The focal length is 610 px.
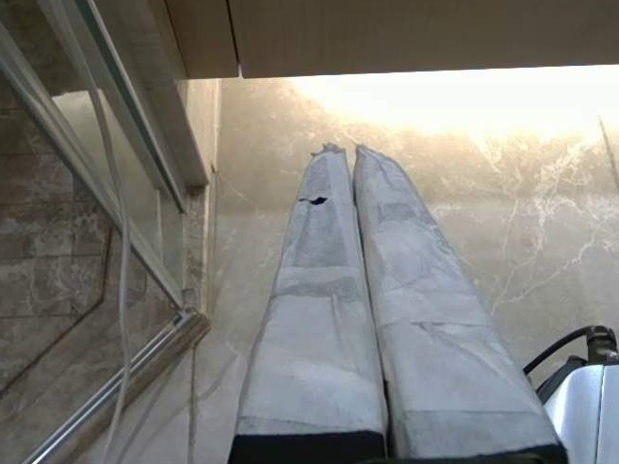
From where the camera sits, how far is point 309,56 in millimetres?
618

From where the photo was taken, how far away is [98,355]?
67.4 centimetres

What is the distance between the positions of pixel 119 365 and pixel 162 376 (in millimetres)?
49

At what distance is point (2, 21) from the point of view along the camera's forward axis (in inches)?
11.88

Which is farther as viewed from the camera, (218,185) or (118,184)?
(218,185)

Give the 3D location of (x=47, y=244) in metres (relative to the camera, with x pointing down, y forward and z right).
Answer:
(0.014, 0.729, -0.318)

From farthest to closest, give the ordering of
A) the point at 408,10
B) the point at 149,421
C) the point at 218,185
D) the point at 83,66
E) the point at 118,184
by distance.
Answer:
the point at 218,185
the point at 149,421
the point at 408,10
the point at 118,184
the point at 83,66

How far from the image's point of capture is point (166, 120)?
0.621 meters

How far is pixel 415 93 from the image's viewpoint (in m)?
0.846

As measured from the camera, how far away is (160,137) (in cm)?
62.2

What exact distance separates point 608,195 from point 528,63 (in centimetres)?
23.0

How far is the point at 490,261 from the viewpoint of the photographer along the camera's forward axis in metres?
0.745

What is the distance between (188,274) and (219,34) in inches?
10.90

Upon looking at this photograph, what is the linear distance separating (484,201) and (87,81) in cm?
52.8

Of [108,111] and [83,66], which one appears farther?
[108,111]

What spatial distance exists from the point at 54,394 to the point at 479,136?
605 mm

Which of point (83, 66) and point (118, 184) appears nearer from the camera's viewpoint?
point (83, 66)

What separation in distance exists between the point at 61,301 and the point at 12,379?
0.096 m

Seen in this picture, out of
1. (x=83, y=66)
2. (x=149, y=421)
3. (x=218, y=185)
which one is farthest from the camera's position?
(x=218, y=185)

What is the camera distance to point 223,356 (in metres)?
0.702

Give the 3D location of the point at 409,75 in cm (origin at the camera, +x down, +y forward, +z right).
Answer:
(-22.2, 85.6, 13.9)

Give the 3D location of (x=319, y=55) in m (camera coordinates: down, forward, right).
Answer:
(-0.182, 0.616, 0.009)

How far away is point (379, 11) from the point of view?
56.3 centimetres
